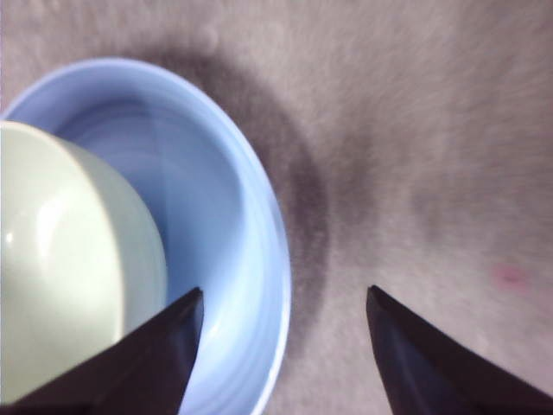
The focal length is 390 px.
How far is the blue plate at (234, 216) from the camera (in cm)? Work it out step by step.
Physical size ~ 17.5 cm
Edges: (84, 61), (275, 380)
Apparent size = sqrt((275 - 84)**2 + (380 - 61)**2) = 372 px
Distance from the camera = focal length * physical size / apparent size = 390 * 17.5 / 372 = 18.3 cm
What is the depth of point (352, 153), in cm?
17.1
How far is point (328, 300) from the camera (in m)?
0.172
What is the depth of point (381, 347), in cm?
10.7
